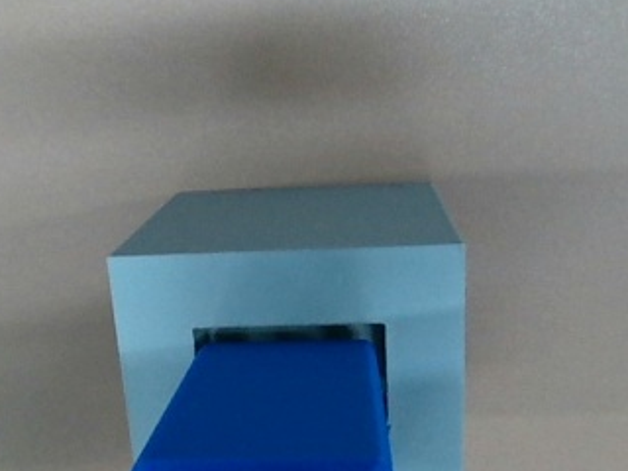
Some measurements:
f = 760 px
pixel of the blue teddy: Blue teddy not visible.
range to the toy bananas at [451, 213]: Can't see any toy bananas.
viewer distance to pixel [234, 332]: 0.200 m.
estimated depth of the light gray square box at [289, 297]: 0.193 m.
